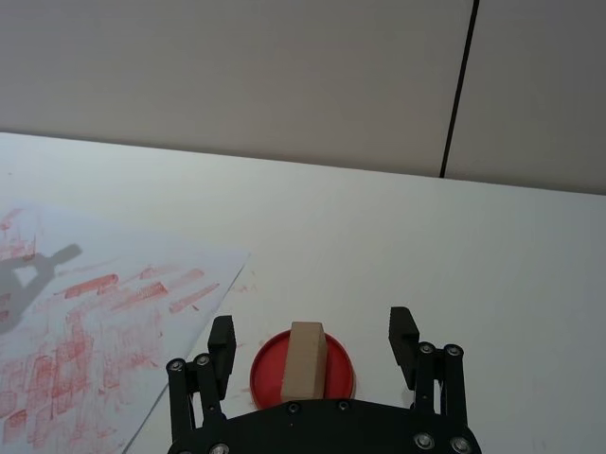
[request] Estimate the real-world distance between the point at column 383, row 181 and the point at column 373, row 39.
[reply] That's roughly 0.133 m.
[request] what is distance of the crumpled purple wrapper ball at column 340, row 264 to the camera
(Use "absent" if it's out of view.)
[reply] absent
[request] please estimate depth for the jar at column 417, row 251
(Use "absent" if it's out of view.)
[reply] absent
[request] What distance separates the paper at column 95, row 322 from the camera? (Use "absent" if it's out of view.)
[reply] The paper at column 95, row 322 sits about 0.282 m away.
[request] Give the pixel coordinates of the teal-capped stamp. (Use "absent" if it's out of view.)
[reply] absent
